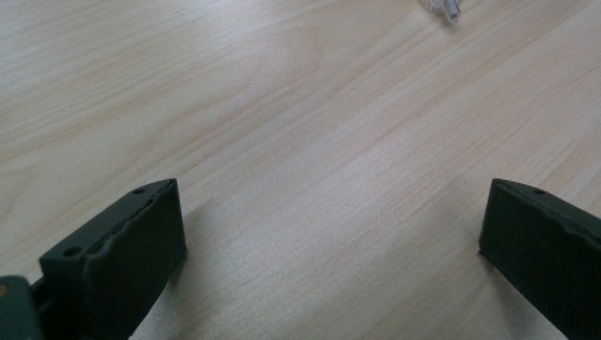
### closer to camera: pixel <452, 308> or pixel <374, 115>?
pixel <452, 308>

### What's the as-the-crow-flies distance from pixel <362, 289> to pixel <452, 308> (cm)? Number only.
2.7

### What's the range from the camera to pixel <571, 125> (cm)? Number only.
12.0

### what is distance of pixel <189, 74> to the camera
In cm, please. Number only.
13.2

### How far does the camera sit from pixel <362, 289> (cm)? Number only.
9.3

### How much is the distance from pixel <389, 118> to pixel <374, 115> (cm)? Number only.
0.6

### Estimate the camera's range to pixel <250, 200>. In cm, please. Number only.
10.6

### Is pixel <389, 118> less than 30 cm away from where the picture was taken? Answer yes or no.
Yes.

